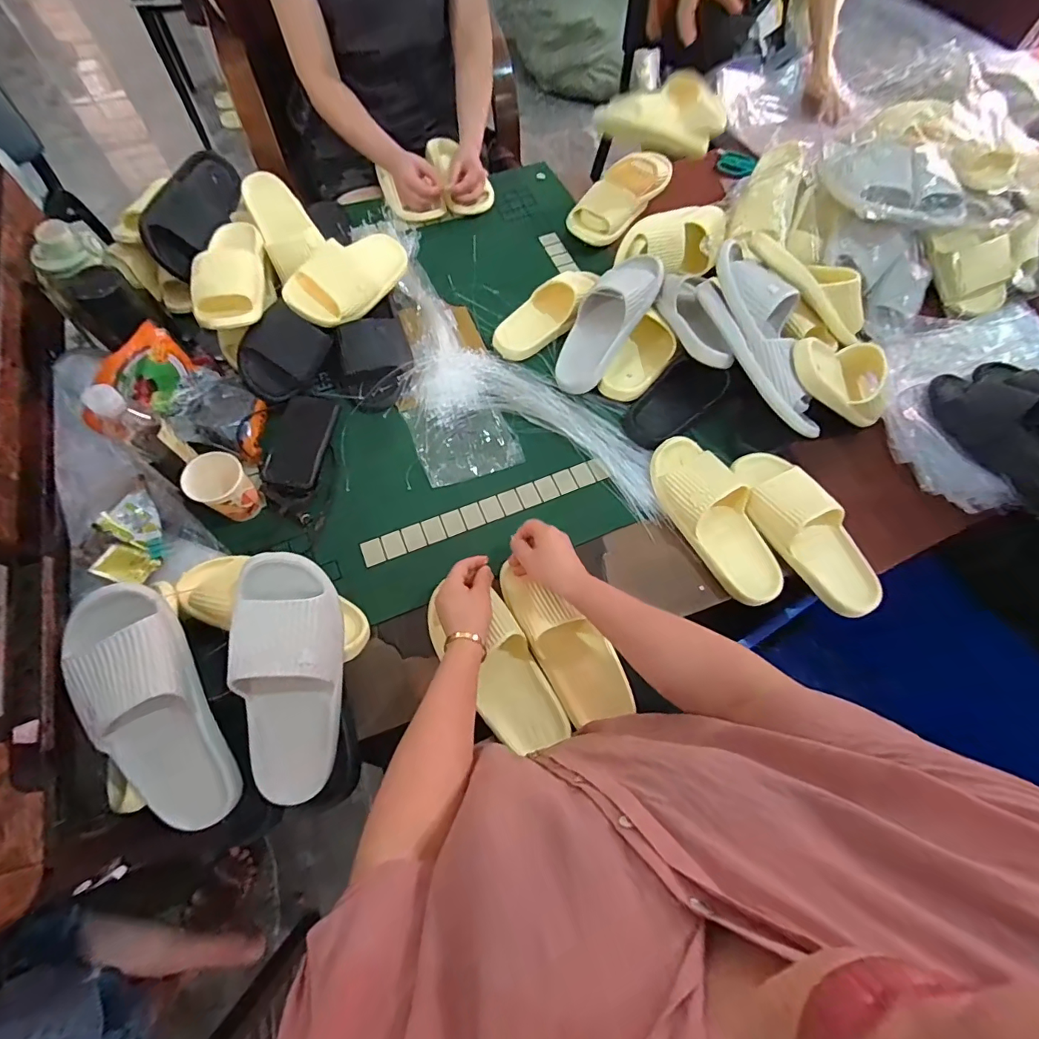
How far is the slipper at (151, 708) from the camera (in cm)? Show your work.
Opposite edges: (97, 588), (192, 830)
Physical size parallel to the image plane ~ 27.1 cm
Size in the image = sqrt((192 - 97)**2 + (830 - 588)**2) = 260 px
Focal length ~ 470 px
Depth = focal length * physical size / size in the image = 470 * 27.1 / 260 = 49.0 cm
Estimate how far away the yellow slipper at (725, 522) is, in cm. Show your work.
Opposite edges: (660, 445), (779, 595)
Physical size parallel to the image plane ~ 27.7 cm
Size in the image = sqrt((779 - 660)**2 + (595 - 445)**2) = 191 px
Depth = focal length * physical size / size in the image = 470 * 27.7 / 191 = 68.2 cm
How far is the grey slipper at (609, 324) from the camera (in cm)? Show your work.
Opposite edges: (650, 256), (559, 387)
Physical size parallel to the image plane ~ 25.9 cm
Size in the image = sqrt((650 - 559)**2 + (387 - 256)**2) = 160 px
Depth = focal length * physical size / size in the image = 470 * 25.9 / 160 = 76.1 cm
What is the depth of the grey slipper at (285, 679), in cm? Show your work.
Opposite edges: (285, 552), (285, 807)
Physical size parallel to the image plane ~ 28.0 cm
Size in the image = 807 - 552 = 255 px
Depth = focal length * physical size / size in the image = 470 * 28.0 / 255 = 51.6 cm
